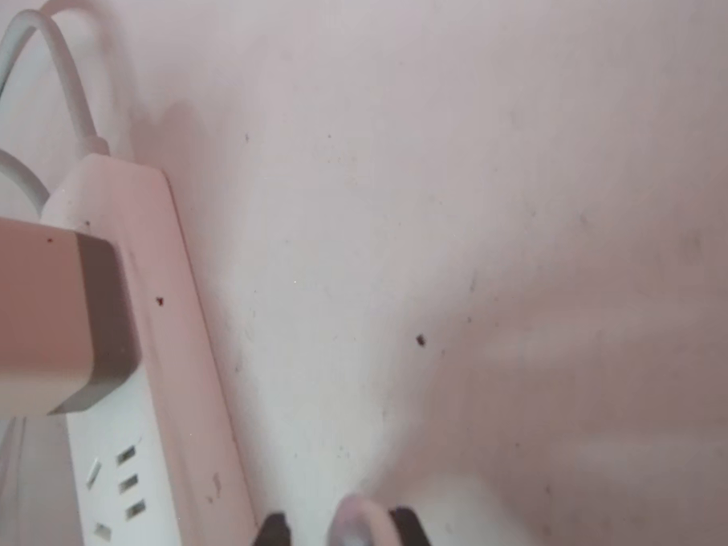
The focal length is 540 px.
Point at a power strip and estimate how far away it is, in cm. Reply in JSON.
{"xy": [169, 519], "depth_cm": 13.1}
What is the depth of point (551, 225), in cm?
10.4
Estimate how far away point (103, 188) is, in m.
0.17
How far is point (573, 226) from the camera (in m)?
0.10
